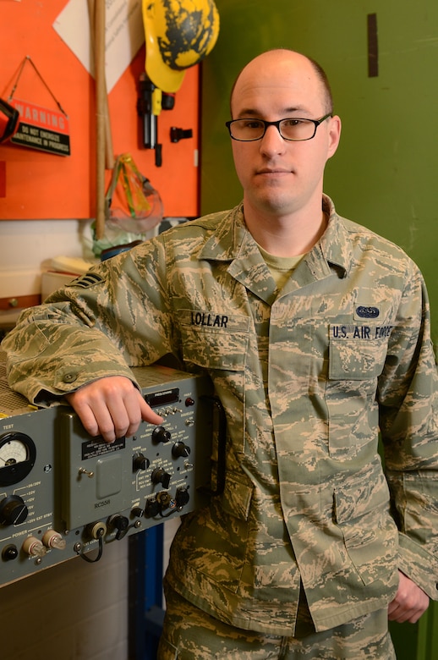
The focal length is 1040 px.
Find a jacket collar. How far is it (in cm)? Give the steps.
Location: (254, 265)
Opposite edges: (200, 251), (351, 253)
Span in the image = √((351 - 200)² + (253 - 251)²) = 151 px
True span ≈ 21.5 cm
Depth = focal length · true span / span in the image = 1040 · 21.5 / 151 = 148.1 cm
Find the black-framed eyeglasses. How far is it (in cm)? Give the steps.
Location: (282, 127)
Opposite edges: (228, 129), (331, 116)
Span in the image = √((331 - 228)² + (129 - 116)²) = 104 px
True span ≈ 14.5 cm
Depth = focal length · true span / span in the image = 1040 · 14.5 / 104 = 145.0 cm
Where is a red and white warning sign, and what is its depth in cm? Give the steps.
Location: (41, 129)
Opposite edges: (9, 102), (69, 148)
Span in the image = √((69 - 9)² + (148 - 102)²) = 76 px
True span ≈ 13.7 cm
Depth = focal length · true span / span in the image = 1040 · 13.7 / 76 = 187.5 cm
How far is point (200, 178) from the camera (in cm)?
226.9
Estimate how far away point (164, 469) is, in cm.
142.5
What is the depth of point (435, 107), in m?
1.786
